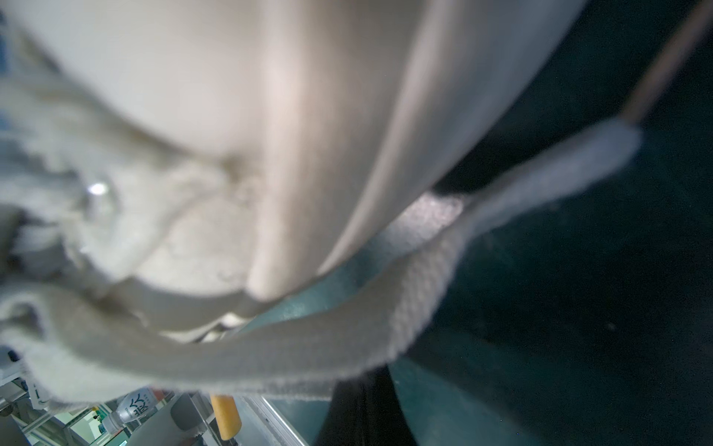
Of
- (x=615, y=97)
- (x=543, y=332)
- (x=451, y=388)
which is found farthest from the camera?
(x=451, y=388)

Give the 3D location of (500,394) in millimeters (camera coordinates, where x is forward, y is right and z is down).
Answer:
(74, 42, 53)

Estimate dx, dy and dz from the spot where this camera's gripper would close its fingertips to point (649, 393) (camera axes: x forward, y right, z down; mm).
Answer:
(-43, 60, -14)

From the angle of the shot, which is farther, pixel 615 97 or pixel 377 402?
pixel 377 402

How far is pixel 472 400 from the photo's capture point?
0.268 ft

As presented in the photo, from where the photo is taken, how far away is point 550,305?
5.6 cm

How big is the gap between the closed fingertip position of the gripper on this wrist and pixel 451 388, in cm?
3.5

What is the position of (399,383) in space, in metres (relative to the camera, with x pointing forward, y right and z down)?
(0.103, 0.016, 0.069)

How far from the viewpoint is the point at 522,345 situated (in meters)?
0.063

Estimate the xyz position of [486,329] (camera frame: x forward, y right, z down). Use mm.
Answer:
(68, 35, 32)

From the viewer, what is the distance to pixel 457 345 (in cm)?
7.6

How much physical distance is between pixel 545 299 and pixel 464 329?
0.024 meters

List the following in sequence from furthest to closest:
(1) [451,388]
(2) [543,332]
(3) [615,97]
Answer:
(1) [451,388] > (2) [543,332] > (3) [615,97]

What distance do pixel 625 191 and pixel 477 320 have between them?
0.143 ft

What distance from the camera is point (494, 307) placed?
64mm

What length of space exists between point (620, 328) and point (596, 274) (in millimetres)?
12

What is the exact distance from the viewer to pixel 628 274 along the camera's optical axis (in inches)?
1.79

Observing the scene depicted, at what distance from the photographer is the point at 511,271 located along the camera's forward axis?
0.058 metres

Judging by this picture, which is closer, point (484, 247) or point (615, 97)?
point (615, 97)

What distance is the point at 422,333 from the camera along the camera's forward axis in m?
0.083

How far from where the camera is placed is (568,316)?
54mm

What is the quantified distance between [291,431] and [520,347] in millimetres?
272

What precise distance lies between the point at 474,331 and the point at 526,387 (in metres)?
0.018
